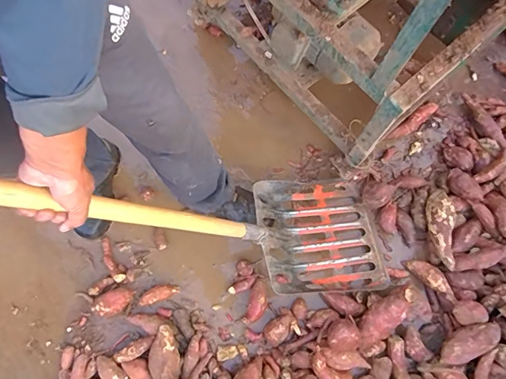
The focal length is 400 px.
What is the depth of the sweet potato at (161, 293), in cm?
112.5
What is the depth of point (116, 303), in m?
1.065
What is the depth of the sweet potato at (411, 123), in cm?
126.5
